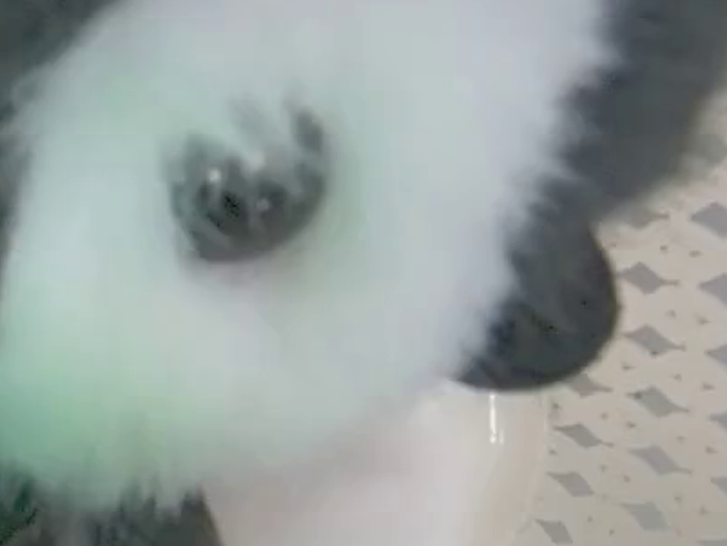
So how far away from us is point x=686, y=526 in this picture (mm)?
160 mm.
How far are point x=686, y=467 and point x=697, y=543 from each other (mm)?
13 mm.
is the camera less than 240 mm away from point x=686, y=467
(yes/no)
Yes.
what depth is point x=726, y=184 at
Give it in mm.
165 mm.
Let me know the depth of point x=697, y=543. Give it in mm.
158 mm.
